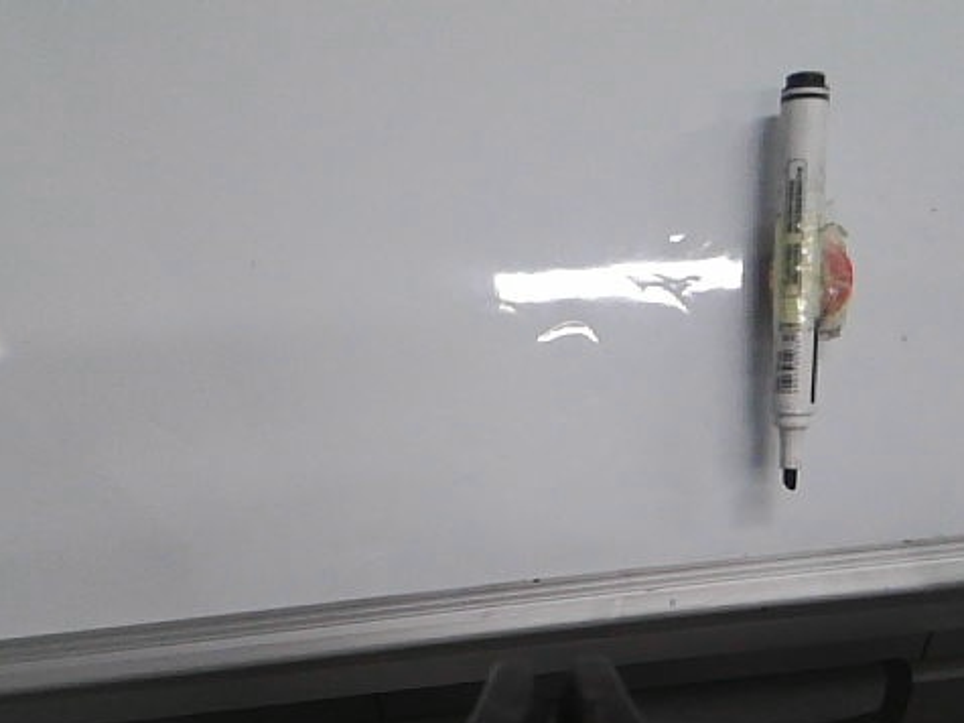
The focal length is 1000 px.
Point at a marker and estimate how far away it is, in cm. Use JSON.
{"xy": [804, 100], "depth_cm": 32.3}
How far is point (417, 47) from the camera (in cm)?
33.0
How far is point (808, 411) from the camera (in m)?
0.331
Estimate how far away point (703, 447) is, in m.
0.355
